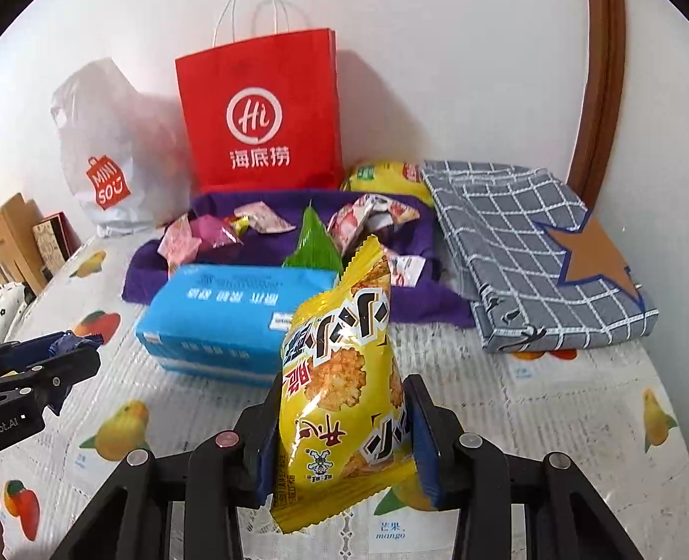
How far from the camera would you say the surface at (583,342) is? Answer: Around 8.7 inches.
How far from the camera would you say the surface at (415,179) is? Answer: Around 17.5 inches.
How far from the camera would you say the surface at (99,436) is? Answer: Around 6.8 inches.
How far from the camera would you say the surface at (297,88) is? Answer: Around 13.3 inches.
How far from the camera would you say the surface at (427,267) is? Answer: Around 10.8 inches.
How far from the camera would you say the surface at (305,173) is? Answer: Around 16.4 inches.
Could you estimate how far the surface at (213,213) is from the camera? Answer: 17.3 inches from the camera.
